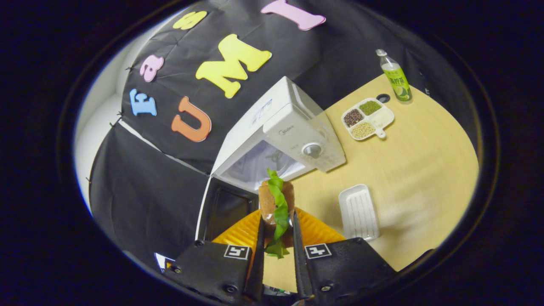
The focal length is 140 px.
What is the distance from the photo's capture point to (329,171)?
1.310 feet

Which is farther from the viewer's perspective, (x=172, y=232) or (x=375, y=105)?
(x=172, y=232)

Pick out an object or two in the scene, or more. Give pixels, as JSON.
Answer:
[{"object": "sandwich", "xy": [276, 199]}]

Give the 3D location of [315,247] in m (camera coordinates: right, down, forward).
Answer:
(0.025, 0.063, 0.062)

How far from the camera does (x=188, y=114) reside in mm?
701

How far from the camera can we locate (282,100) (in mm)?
276

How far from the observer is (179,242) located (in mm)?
742

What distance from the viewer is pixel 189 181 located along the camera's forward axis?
82.8 centimetres

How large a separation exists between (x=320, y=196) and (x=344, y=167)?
122 mm

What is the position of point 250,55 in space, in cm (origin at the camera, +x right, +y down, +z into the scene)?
(-10.7, -53.0, 46.4)

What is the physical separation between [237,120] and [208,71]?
1.245ft

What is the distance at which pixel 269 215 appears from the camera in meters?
0.114

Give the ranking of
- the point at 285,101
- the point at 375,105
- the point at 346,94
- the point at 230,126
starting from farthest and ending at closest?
the point at 230,126 > the point at 346,94 > the point at 375,105 > the point at 285,101

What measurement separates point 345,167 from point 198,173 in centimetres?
87.6

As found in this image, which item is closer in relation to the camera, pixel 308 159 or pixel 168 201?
pixel 308 159

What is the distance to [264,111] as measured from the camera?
32.3cm

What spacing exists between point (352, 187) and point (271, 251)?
266 millimetres

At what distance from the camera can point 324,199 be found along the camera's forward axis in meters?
0.355
